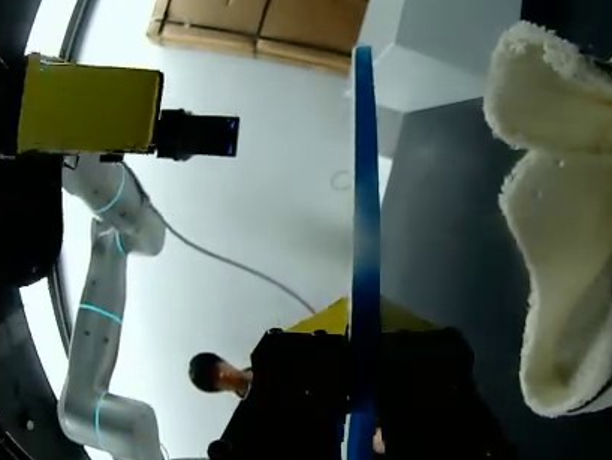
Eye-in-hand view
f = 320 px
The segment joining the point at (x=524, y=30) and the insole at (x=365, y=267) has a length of 9.4 centimetres.
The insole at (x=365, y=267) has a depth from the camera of 9.2 centimetres.
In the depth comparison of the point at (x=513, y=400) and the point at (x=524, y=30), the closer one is the point at (x=524, y=30).
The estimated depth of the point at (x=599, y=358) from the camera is 10.4 centimetres.
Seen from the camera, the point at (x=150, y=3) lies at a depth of 125.5 centimetres.
